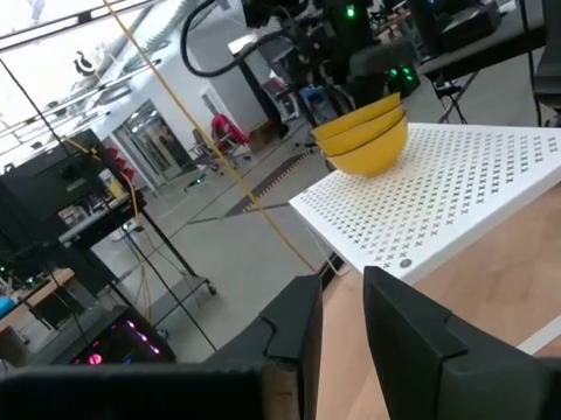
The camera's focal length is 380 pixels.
Give the depth of the point at (x=260, y=235) relative to the camera. -> Close to 3.49 m.
Checking: how far is the point at (x=385, y=331) from my camera right now? -> 0.08 m, roughly.
If you measured from the camera, would the point at (x=136, y=280) or the point at (x=173, y=223) be closer? -> the point at (x=136, y=280)
Along the viewing direction, how far away is the point at (x=560, y=96)? -> Around 0.45 m.
Which lies at the greater depth: the point at (x=210, y=249) or the point at (x=545, y=135)? -> The more distant is the point at (x=210, y=249).
Taking depth into account, what's the distance between the point at (x=545, y=135) and the point at (x=260, y=235)? -> Best guess: 3.20 m.
Kindly provide the distance between the point at (x=136, y=280) and the point at (x=173, y=223). -> I get 1.83 m.
